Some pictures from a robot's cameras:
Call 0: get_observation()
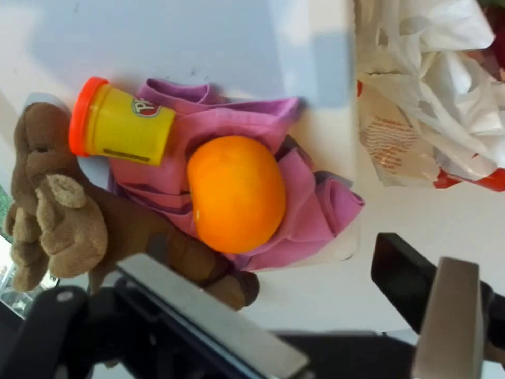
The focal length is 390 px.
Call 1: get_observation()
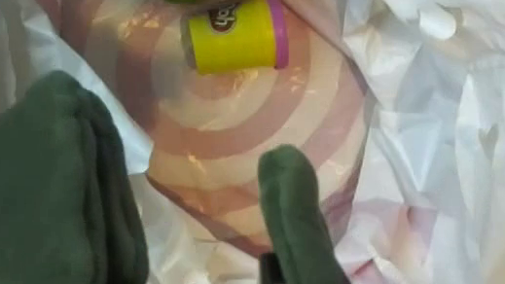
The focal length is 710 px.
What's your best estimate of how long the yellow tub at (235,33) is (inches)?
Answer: The longest visible dimension of the yellow tub at (235,33) is 2.4 inches.
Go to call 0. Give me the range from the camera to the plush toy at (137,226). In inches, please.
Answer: The plush toy at (137,226) has a depth from the camera of 10.4 inches.
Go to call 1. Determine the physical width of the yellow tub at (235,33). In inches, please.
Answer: A grasp on the yellow tub at (235,33) requires a jaw opening of about 1.6 inches.
